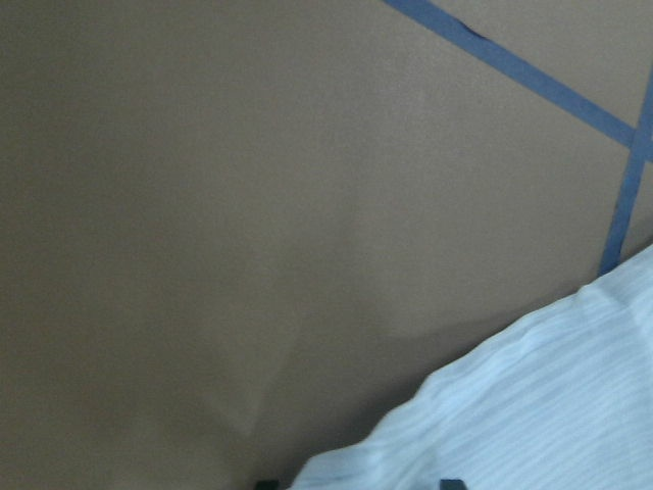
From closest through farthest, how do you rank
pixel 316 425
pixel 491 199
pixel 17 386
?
pixel 17 386 < pixel 316 425 < pixel 491 199

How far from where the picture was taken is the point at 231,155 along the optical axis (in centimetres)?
15.1

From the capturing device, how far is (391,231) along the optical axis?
167 millimetres

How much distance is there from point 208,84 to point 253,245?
2.07 inches

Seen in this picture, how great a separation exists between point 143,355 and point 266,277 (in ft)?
0.143

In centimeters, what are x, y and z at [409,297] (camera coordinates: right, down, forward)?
(2.9, 1.8, 16.9)

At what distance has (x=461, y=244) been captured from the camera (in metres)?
0.175

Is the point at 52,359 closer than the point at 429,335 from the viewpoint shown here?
Yes

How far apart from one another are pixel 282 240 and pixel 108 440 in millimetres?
78

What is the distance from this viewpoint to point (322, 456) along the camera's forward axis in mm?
151

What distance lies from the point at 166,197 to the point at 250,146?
31 millimetres

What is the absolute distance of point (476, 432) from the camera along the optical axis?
17.1 centimetres

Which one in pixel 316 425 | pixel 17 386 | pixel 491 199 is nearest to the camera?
pixel 17 386

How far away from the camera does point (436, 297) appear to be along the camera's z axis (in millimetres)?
172

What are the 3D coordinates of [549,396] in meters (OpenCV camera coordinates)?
(0.084, 0.056, 0.180)

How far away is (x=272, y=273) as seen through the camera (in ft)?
0.507

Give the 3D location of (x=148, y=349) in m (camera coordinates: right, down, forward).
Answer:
(-0.054, 0.031, 0.142)

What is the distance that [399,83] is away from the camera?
0.169 m

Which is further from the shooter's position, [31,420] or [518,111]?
[518,111]

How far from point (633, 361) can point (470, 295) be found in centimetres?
7.9

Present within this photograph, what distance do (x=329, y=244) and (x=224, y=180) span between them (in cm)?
4.0

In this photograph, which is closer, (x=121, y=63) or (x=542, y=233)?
(x=121, y=63)

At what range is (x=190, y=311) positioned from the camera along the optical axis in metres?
0.146
